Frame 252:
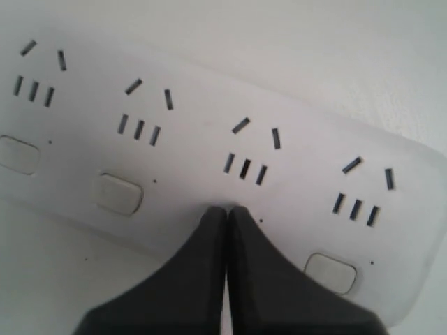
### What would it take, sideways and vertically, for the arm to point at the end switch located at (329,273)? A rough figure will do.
39 mm right and 16 mm down.

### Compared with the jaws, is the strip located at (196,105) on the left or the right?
That's left.

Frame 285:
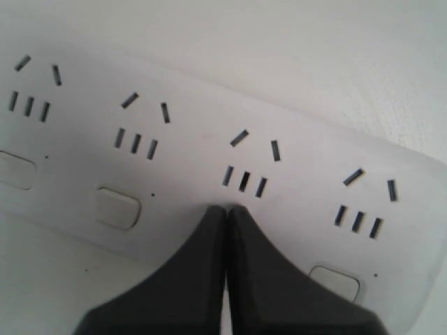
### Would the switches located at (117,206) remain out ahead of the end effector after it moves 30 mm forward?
no

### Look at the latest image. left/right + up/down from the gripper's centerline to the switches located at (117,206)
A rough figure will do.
Needs 41 mm left and 8 mm up to point at the switches located at (117,206).

